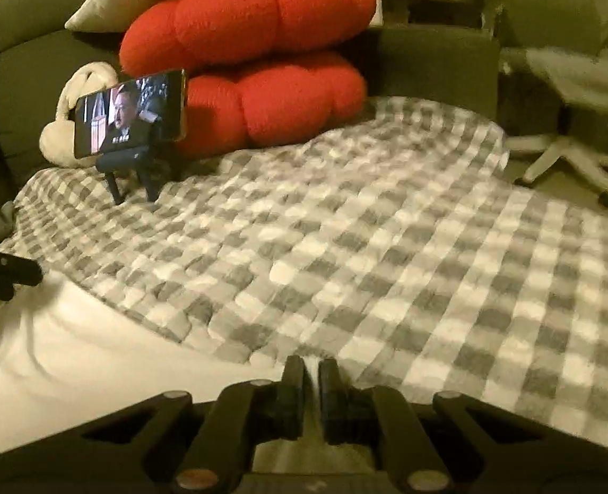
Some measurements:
Q: How far does the spot at pixel x=222, y=227 lie from the point of view of this shot in mm? Digits only.
A: 290
Q: Who's farther from the camera here, the spot at pixel x=199, y=256 or the spot at pixel x=148, y=431?
A: spot at pixel x=199, y=256
Q: What's the depth of the spot at pixel x=497, y=77 in this frame in mm? Digits only.
A: 577
Q: is the spot at pixel x=436, y=1 behind the spot at pixel x=83, y=53 depth-wise
A: Yes
Q: What's the depth to the spot at pixel x=252, y=486 in mm? Digits only.
A: 52
Q: how far apart the spot at pixel x=252, y=486 and the spot at pixel x=83, y=53
Give it in mm. Digits only.
A: 787
Q: What distance separates the spot at pixel x=148, y=431 from the spot at pixel x=497, y=77 in mm? Digits only.
A: 707
